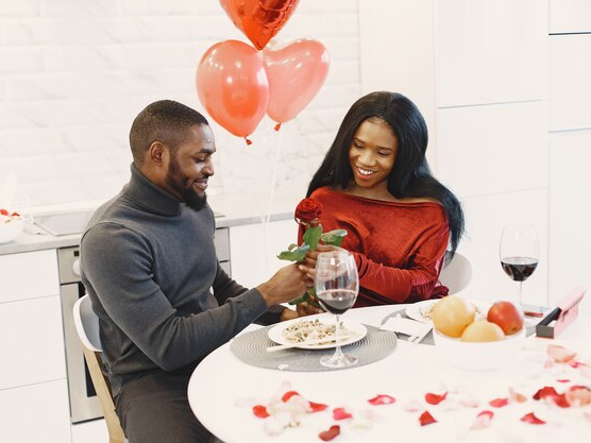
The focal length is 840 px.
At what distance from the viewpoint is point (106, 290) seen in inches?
78.0

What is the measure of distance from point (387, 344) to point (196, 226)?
713 mm

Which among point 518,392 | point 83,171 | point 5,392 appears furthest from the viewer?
point 83,171

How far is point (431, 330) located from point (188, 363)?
0.66 m

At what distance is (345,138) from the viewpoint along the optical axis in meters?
2.61

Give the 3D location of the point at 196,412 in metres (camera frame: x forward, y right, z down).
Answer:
(1.56, -0.19, 0.36)

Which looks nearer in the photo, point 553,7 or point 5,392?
point 5,392

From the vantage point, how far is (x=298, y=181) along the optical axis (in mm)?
4110

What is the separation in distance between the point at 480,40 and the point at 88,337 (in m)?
2.34

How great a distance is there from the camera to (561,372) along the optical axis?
1.65 m

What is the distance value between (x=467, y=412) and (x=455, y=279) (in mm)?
1280

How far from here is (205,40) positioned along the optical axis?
378 cm

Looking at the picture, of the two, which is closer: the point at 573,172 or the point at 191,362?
the point at 191,362

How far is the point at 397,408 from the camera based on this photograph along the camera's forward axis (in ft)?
4.99

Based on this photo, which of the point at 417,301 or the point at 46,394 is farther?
the point at 46,394

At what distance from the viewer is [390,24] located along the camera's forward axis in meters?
3.86

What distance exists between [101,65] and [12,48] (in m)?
0.37

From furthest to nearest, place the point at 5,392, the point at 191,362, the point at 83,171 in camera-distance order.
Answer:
1. the point at 83,171
2. the point at 5,392
3. the point at 191,362

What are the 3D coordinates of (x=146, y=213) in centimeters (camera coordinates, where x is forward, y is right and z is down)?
(215, -38, -2)

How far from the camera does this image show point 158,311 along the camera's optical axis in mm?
1988

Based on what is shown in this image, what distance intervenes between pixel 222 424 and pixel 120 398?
0.72 metres

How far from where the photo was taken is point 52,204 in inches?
142

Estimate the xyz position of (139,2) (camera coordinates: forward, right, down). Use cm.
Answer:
(363, -67, -95)
